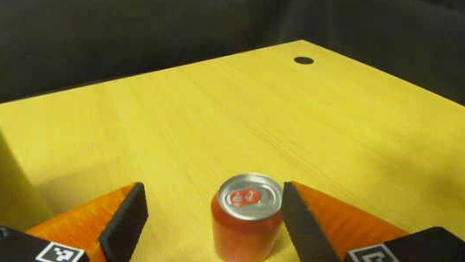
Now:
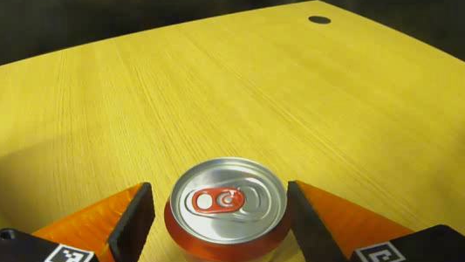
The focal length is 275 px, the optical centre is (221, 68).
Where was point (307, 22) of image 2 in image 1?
[293, 62]
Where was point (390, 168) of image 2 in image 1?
[361, 183]
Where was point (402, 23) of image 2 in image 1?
[380, 56]
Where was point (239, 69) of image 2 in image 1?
[238, 107]
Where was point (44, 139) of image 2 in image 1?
[79, 168]
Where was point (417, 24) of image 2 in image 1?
[394, 55]
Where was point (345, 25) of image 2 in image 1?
[327, 65]
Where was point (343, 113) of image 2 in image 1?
[323, 142]
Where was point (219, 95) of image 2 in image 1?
[223, 130]
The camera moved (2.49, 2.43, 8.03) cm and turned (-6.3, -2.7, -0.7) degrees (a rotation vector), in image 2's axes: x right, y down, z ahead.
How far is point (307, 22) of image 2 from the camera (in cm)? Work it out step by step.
In image 1: (293, 62)
Lens distortion: too large to triangulate
Depth ≈ 56.3 cm
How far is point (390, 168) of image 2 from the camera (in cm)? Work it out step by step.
In image 1: (361, 183)
Lens distortion: too large to triangulate
Depth ≈ 21.8 cm
